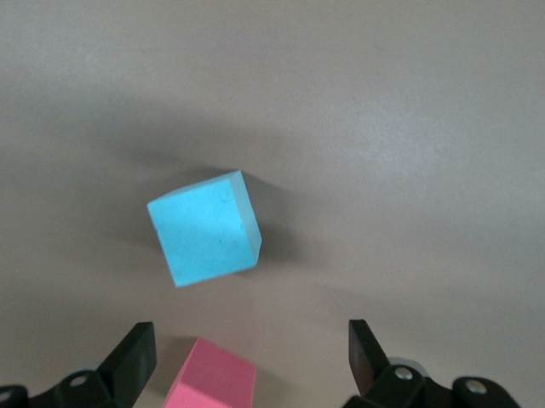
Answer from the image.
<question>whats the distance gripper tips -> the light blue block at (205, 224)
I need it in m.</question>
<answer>0.073 m</answer>
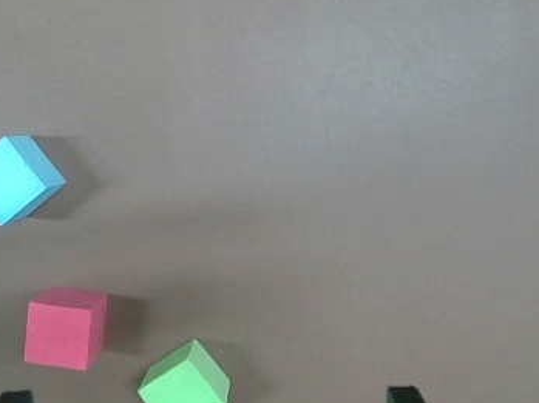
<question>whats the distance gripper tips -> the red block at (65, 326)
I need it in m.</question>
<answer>0.436 m</answer>
